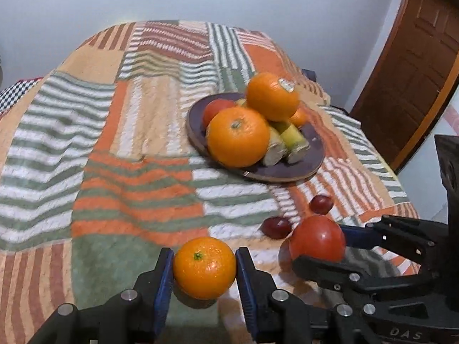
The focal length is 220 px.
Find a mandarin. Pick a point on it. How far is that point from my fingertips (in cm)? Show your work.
Where the fingertips would meet: pixel (206, 255), depth ≈ 13.1 cm
Mandarin: pixel (204, 268), depth ≈ 10.4 cm
Ahead = object depth − fingertip depth = 10.4 − 13.1 = -2.7 cm
Right of the fingertips ≈ -0.1 cm
Down from the fingertips ≈ -0.1 cm
Straight-line distance = √(ahead² + right² + down²) = √((-2.7)² + (-0.1)² + (-0.1)²) = 2.7 cm
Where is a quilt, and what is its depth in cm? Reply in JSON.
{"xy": [134, 190], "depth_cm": 20.4}
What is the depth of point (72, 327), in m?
0.054
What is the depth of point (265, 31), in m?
1.115
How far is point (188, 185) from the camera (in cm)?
21.4
